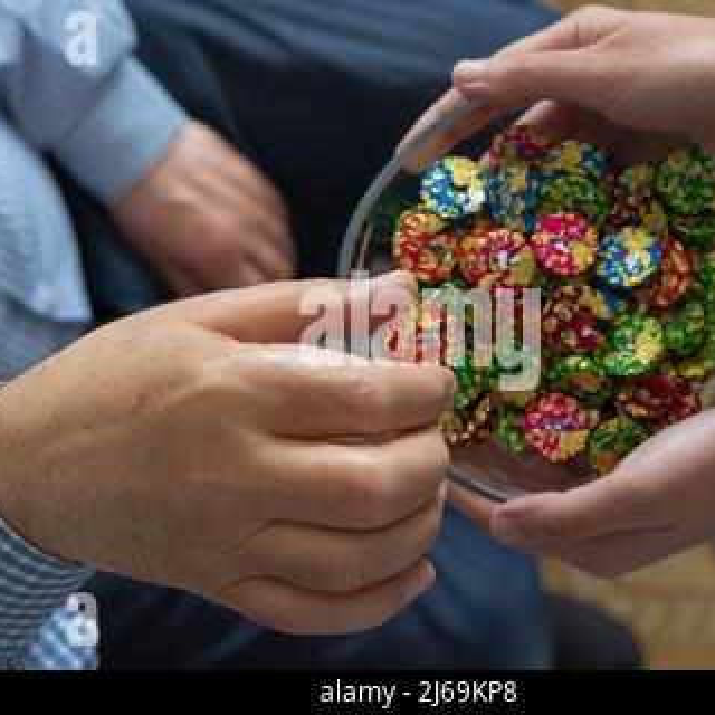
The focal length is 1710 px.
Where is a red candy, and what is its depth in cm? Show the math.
Location: (559, 427)
Edges: (523, 425), (595, 425)
Apparent size = 595 − 523 = 72 px
True size ≈ 3.2 cm
Distance = focal length × true size / apparent size = 1710 × 3.2 / 72 = 76.0 cm
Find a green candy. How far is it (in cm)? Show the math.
Location: (689, 182)
Edges: (678, 213), (698, 148)
Apparent size = √((698 − 678)² + (213 − 148)²) = 68 px
True size ≈ 3.1 cm
Distance = focal length × true size / apparent size = 1710 × 3.1 / 68 = 78.0 cm
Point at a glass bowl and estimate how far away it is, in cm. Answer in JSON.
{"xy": [474, 144], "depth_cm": 81.4}
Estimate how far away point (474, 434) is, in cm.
77.4
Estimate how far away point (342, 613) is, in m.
0.656
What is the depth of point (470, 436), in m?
0.773
